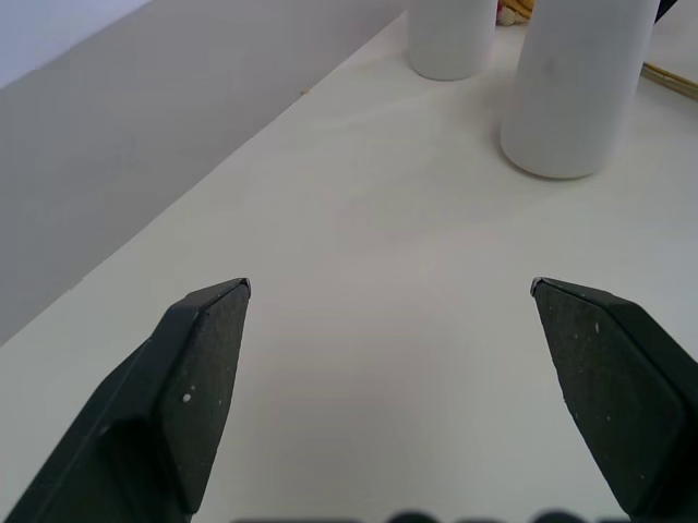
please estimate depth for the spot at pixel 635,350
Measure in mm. About 67 millimeters.
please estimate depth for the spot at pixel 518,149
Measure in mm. About 282 millimeters.
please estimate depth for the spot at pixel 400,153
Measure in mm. About 332 millimeters.
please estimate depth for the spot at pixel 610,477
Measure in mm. About 73 millimeters.
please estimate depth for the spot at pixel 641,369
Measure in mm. About 65 millimeters.
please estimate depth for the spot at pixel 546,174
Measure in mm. About 284 millimeters.
